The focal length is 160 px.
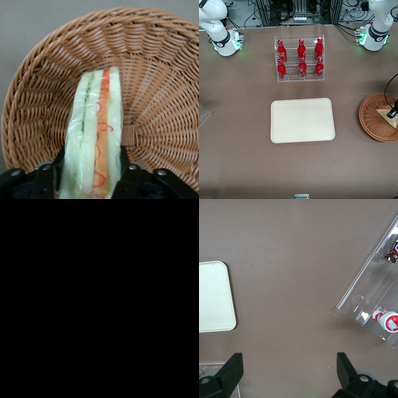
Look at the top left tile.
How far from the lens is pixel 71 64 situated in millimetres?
204

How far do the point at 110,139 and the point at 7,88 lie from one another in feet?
0.614

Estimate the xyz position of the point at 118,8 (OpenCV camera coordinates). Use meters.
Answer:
(0.019, -0.089, 0.158)

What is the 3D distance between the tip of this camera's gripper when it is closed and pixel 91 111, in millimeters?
45

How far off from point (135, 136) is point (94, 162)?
10.7 centimetres

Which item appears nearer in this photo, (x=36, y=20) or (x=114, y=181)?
(x=114, y=181)

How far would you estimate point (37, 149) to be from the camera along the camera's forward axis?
22.5 cm

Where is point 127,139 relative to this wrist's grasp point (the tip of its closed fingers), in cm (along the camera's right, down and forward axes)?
(4.4, 0.2, 5.9)

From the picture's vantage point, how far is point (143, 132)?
0.220 metres

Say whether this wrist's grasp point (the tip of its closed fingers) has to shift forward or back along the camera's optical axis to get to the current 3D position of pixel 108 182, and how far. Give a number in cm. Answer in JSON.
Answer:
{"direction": "back", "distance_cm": 3.7}

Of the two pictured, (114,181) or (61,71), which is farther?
(61,71)

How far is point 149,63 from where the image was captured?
8.05 inches

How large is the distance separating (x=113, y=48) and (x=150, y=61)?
0.050 meters

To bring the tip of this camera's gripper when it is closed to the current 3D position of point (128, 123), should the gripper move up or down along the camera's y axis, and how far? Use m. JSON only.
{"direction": "up", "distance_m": 0.022}

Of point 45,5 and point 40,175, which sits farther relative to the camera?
point 45,5

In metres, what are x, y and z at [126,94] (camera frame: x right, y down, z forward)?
(0.036, -0.006, 0.213)

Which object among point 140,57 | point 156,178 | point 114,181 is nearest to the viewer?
point 156,178

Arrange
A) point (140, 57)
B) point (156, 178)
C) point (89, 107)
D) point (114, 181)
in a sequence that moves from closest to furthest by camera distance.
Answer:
point (156, 178)
point (114, 181)
point (89, 107)
point (140, 57)

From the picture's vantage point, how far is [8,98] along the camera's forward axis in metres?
0.186

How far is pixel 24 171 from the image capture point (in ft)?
0.378

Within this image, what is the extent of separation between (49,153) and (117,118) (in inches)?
5.46

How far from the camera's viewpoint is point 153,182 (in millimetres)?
104

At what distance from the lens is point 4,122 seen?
191 millimetres

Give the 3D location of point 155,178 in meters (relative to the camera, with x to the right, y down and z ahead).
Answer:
(0.037, 0.053, 0.104)

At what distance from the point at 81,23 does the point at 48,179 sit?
14.2 centimetres

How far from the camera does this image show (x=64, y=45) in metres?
0.177

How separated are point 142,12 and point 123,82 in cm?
8.4
